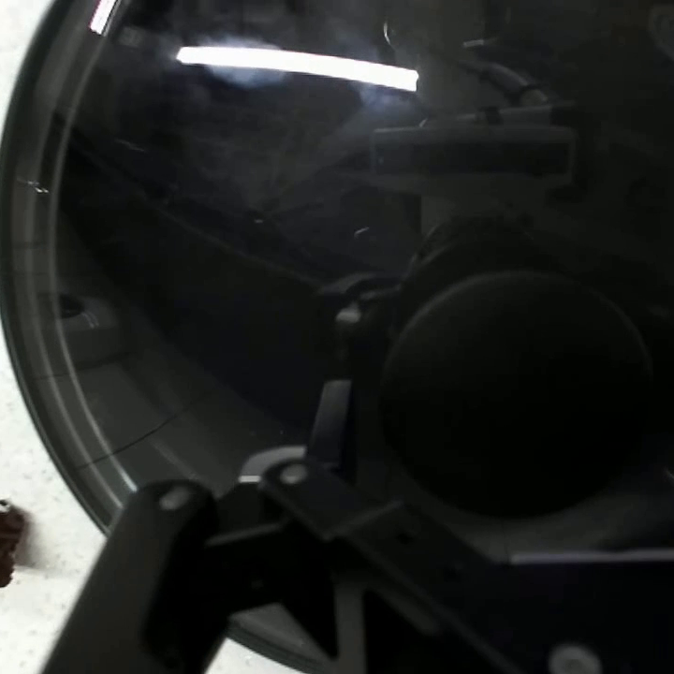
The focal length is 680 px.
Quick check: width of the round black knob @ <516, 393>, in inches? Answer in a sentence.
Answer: Measured across, the round black knob @ <516, 393> comes to 2.0 inches.
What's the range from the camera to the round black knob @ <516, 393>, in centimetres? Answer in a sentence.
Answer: From the lens, the round black knob @ <516, 393> is about 14.4 centimetres away.
